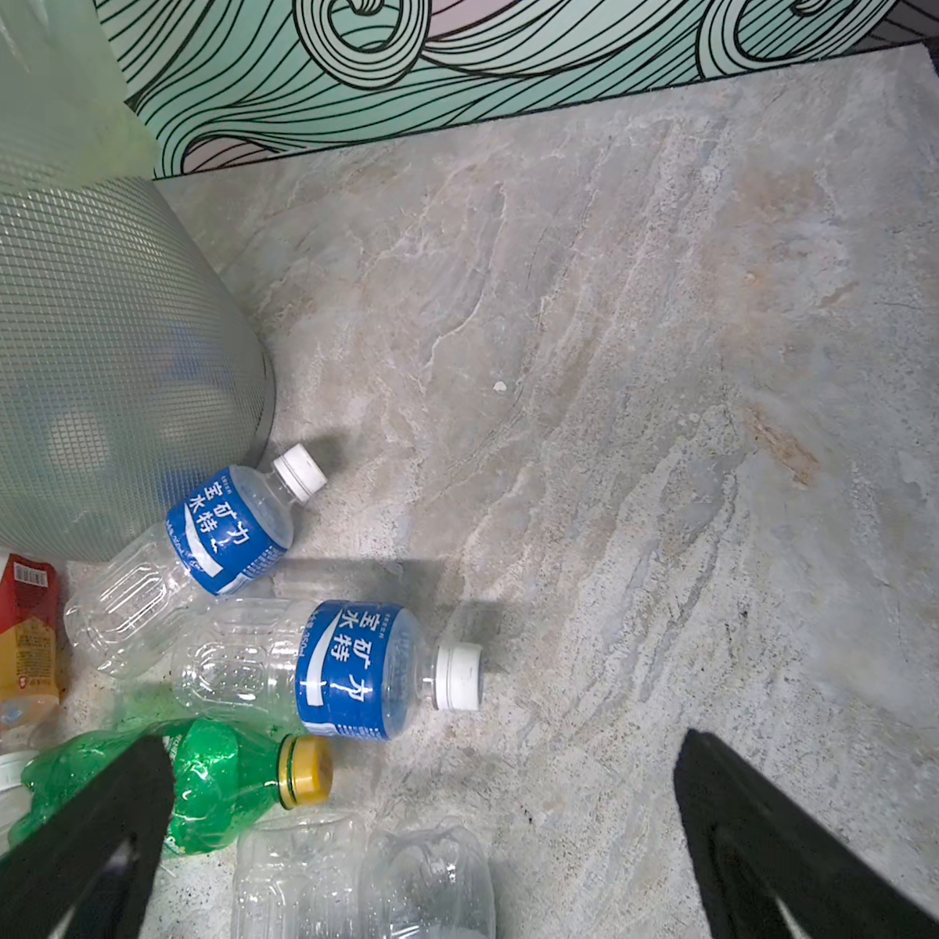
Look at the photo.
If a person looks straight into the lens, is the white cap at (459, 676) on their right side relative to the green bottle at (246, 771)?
No
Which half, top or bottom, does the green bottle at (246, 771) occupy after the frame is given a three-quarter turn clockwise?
Bottom
